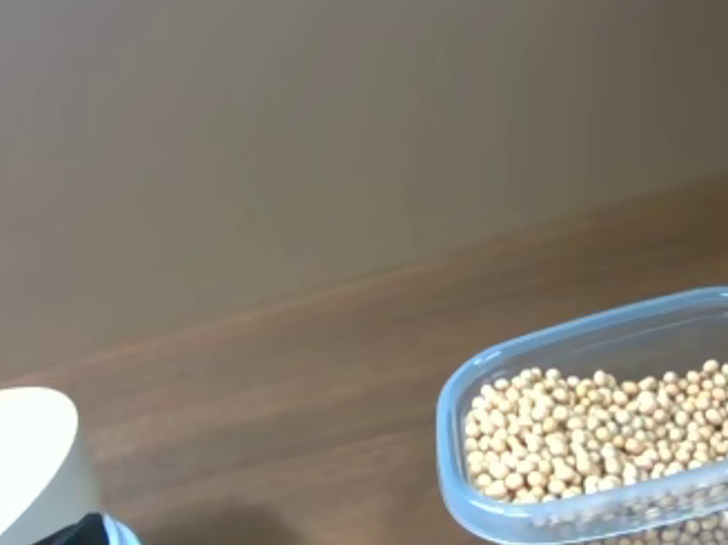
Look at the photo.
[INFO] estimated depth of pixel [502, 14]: 53.8 centimeters
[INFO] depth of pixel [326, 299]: 62.7 centimeters
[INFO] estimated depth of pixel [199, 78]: 57.3 centimeters
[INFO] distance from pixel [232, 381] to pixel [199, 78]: 23.1 centimeters
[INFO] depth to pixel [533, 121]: 57.3 centimeters
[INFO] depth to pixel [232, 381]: 55.1 centimeters
